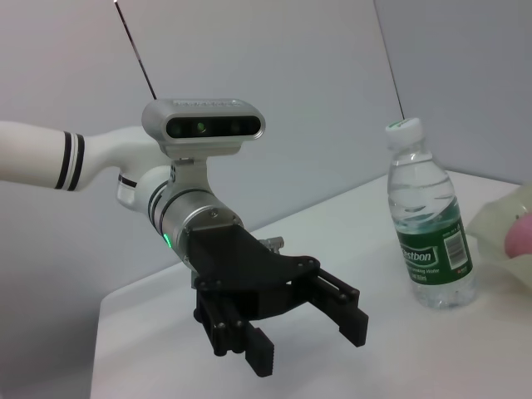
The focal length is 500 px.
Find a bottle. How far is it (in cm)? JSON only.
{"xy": [421, 199], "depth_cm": 44.1}
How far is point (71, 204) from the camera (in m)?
0.782
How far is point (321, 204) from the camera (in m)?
0.902
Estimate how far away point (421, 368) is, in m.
0.414
